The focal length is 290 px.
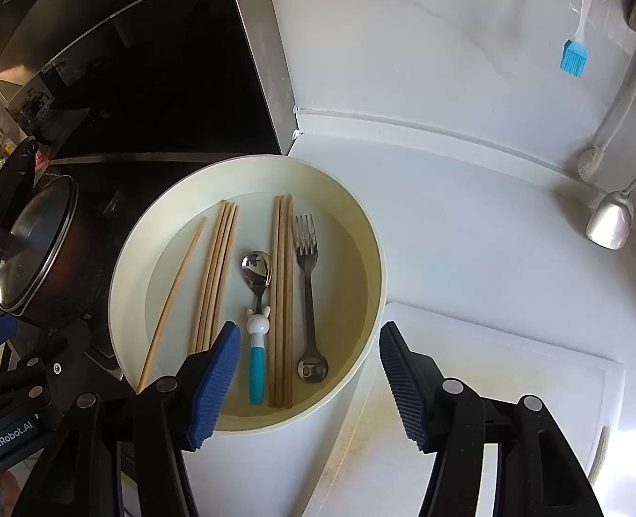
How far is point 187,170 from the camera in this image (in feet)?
1.432

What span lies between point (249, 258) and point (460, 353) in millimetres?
240

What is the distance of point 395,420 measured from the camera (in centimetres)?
23.7

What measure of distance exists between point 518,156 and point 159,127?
22.42 inches

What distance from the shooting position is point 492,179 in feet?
1.179

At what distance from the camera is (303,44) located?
30.0cm

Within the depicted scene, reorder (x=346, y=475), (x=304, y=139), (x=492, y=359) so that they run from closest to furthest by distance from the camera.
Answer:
(x=346, y=475), (x=492, y=359), (x=304, y=139)

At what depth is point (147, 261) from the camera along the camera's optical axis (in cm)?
31.4

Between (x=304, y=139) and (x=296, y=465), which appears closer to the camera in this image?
(x=296, y=465)

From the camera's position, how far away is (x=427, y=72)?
0.289 metres

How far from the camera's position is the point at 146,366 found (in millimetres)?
215

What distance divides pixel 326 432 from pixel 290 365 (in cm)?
7.9

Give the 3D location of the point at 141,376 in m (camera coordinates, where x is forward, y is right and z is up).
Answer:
(0.208, -0.159, -0.106)

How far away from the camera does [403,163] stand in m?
0.384

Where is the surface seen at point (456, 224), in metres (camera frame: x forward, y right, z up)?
(0.331, 0.175, 0.043)

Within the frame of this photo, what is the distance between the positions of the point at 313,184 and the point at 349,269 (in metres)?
0.100

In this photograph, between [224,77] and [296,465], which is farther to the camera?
[224,77]
